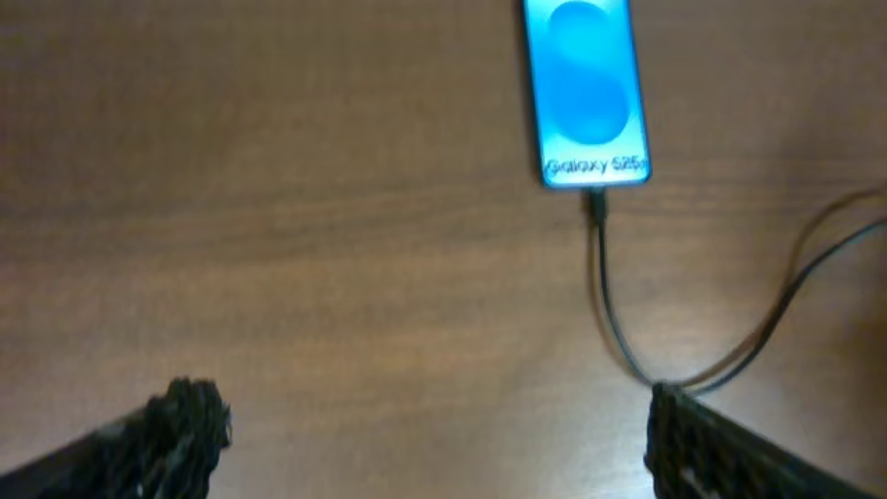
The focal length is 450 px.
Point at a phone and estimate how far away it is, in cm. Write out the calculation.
Position in the image: (584, 63)
Opposite edges: (534, 97), (639, 85)
Size in pixels = √((639 - 534)² + (97 - 85)²) = 106 px
Physical size ≈ 7.4 cm
Depth = focal length × physical size / size in pixels = 450 × 7.4 / 106 = 31.4 cm
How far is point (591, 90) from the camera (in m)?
0.301
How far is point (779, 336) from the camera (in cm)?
30.6
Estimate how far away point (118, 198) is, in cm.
26.6
